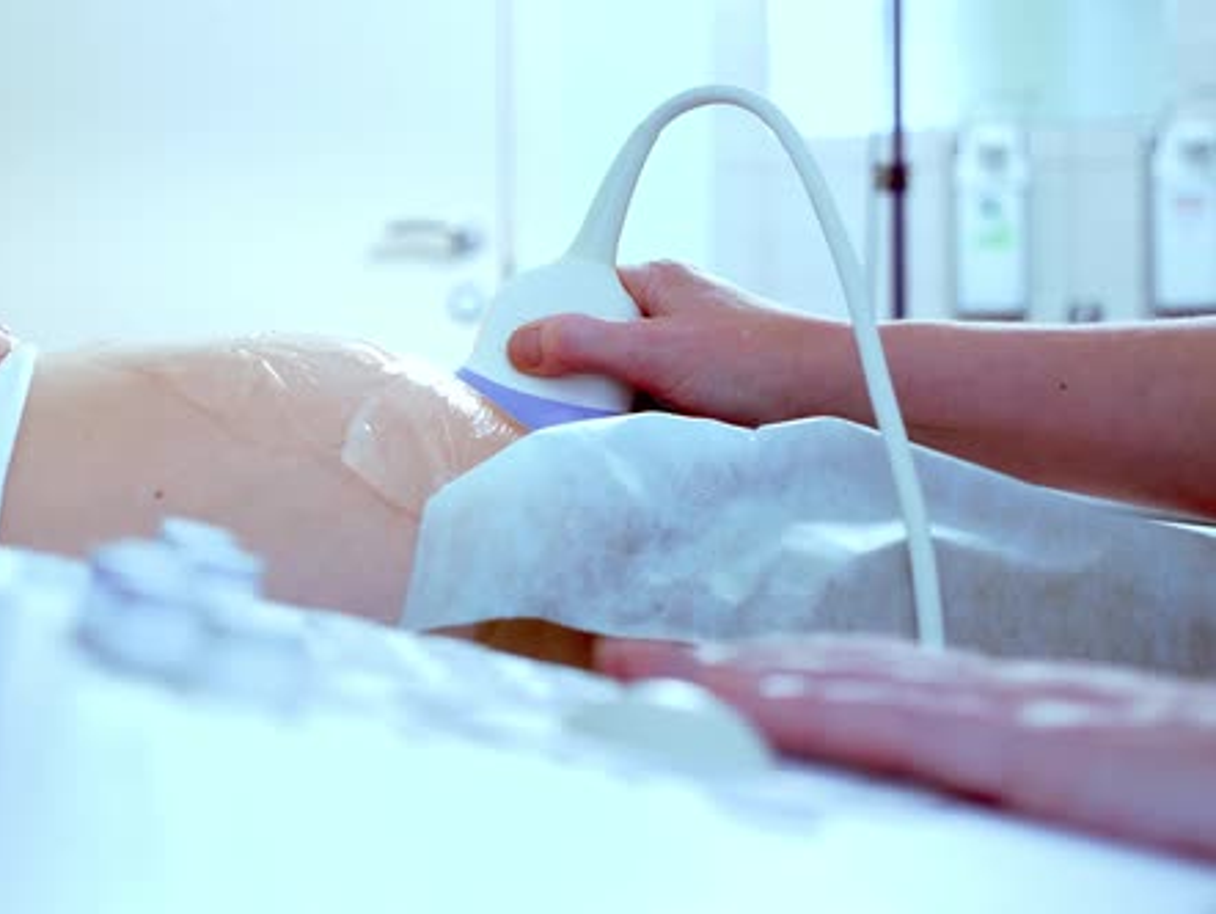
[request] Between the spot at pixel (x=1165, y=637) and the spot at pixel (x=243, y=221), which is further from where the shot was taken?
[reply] the spot at pixel (x=243, y=221)
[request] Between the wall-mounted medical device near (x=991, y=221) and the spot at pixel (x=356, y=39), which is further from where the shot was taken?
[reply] the wall-mounted medical device near (x=991, y=221)
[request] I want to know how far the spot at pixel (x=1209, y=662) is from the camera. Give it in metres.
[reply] 1.03 metres
